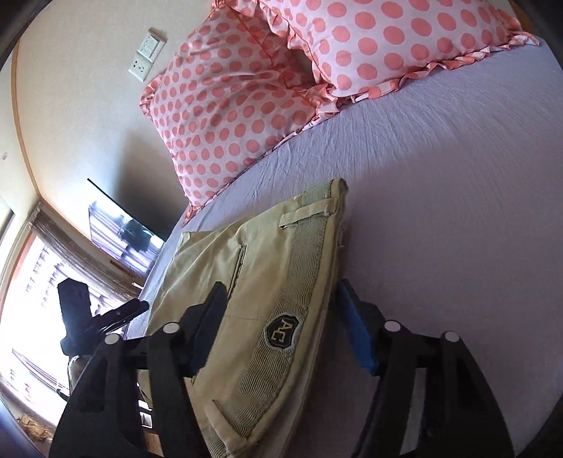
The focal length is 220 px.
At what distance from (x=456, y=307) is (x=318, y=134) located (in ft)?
0.955

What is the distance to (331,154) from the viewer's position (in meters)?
0.237

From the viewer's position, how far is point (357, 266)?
5.12 inches

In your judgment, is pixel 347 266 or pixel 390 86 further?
pixel 390 86

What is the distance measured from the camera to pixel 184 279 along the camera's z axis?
241 millimetres

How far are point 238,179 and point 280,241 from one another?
0.331 metres

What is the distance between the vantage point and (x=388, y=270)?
11.2cm

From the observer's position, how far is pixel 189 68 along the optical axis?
363mm

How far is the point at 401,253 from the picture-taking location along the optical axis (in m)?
0.112

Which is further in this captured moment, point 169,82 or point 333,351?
point 169,82

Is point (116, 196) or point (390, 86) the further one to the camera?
point (116, 196)

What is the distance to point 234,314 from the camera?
151mm

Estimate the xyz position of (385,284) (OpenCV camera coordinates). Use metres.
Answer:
(0.058, 0.031, 0.108)

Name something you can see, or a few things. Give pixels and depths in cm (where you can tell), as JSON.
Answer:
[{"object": "dark TV screen", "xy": [122, 229]}, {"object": "dark badge", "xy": [283, 329], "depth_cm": 10.4}]

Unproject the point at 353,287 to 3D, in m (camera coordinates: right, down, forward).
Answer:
(0.044, 0.035, 0.123)

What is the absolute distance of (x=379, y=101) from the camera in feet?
0.767

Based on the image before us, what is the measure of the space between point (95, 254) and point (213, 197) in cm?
340.3

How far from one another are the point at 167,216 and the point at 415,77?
1.187m
